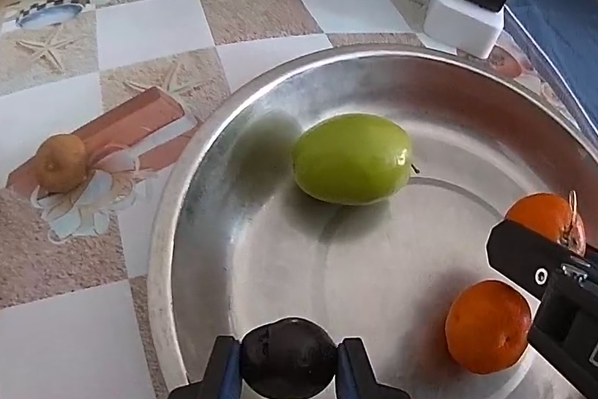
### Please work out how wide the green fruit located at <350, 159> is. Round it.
Around 5 cm.

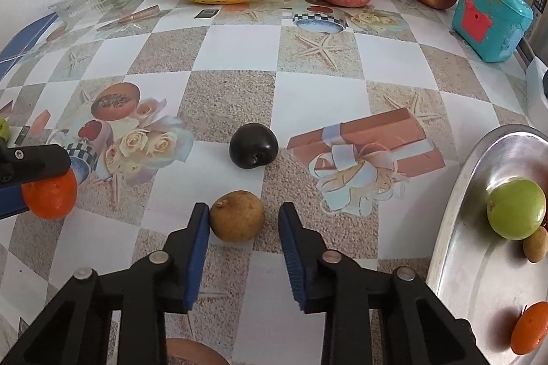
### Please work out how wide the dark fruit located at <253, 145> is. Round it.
Around 3 cm.

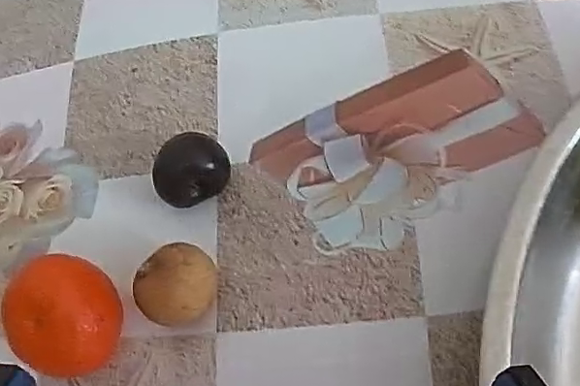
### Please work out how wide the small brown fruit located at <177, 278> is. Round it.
Around 3 cm.

